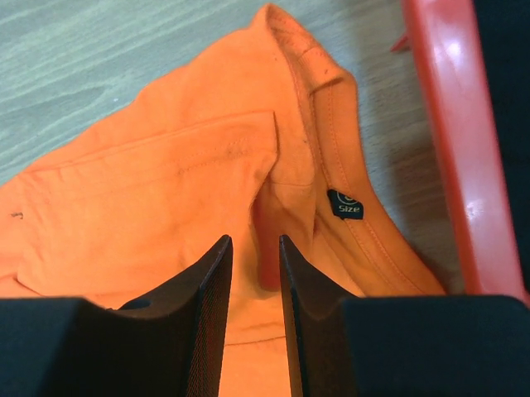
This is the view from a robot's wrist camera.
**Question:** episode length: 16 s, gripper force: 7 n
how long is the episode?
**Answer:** 16 s

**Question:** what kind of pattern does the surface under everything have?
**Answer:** it has a greyish wood grain pattern with streaky lines.

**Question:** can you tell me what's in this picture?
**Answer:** a dark two-fingered gripper is over a crumpled orange cloth garment with a small black tag, lying on a grey wood-grain surface beside a red-edged object with a dark inside.

**Question:** How wide does the hand have to open to take the size label at (x=344, y=204)?
**Answer:** I'd estimate 12 mm.

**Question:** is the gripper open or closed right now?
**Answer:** it's partly open, with a gap between the two finger tips.

